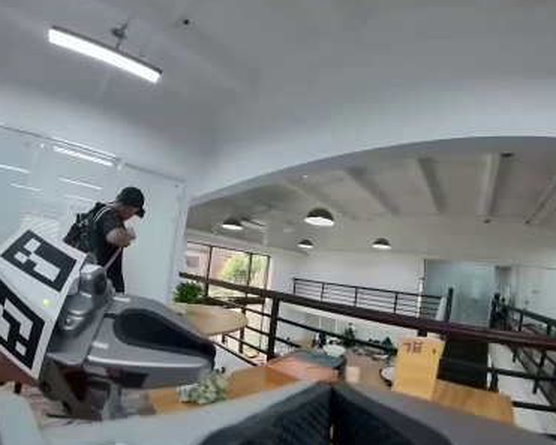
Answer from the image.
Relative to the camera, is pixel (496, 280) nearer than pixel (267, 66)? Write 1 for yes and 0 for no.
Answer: 0
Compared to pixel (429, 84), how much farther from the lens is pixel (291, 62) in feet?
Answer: 4.4 feet
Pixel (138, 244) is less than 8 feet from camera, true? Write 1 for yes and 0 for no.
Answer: 0
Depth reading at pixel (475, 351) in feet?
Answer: 10.3 feet
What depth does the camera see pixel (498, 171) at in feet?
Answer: 9.6 feet
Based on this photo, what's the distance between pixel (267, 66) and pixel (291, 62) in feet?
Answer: 1.2 feet
